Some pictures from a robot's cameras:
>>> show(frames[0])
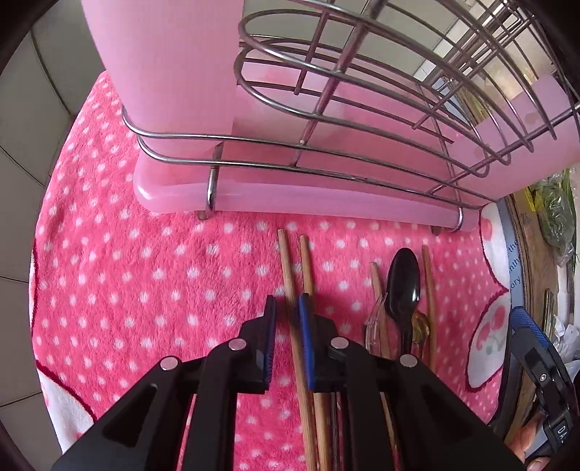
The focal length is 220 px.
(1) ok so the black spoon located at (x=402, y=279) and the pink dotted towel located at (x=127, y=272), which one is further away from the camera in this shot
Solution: the black spoon
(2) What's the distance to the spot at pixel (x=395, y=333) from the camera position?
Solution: approx. 13.9 cm
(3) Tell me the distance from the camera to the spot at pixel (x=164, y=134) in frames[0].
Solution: approx. 7.3 cm
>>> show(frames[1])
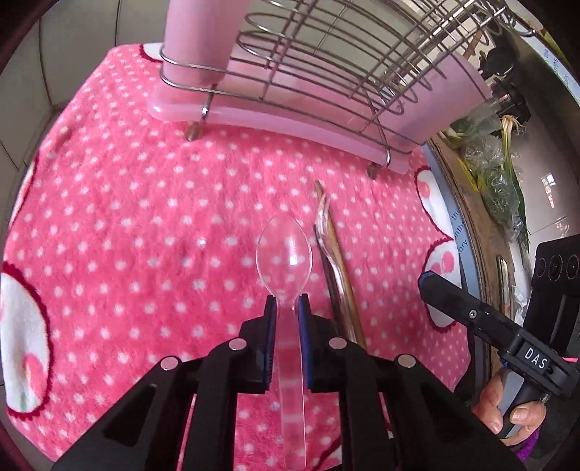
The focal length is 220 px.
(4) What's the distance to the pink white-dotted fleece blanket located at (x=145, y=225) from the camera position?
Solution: approx. 12.2 cm
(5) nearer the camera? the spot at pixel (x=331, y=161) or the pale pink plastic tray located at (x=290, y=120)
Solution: the pale pink plastic tray located at (x=290, y=120)
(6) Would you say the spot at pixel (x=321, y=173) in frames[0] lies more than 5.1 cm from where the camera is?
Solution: yep
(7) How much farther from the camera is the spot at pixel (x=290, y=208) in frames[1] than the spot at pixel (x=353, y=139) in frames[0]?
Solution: 4.8 cm
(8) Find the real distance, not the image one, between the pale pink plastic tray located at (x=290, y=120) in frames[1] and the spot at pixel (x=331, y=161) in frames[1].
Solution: approx. 6.8 cm
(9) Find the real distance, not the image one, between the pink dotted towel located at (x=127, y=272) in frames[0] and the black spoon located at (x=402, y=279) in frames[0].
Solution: approx. 17.9 cm
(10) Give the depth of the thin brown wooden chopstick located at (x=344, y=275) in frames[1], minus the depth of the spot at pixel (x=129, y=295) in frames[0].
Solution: 5.4 cm
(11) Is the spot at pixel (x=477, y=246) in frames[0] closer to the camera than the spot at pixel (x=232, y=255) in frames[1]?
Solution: nope
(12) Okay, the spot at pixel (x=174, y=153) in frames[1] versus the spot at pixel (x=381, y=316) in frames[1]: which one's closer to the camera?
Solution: the spot at pixel (x=174, y=153) in frames[1]
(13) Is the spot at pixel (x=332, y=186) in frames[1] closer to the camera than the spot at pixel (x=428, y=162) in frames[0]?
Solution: nope
